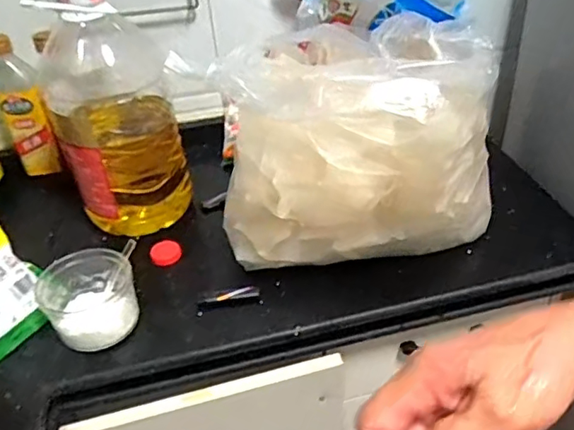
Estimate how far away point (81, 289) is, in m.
0.636
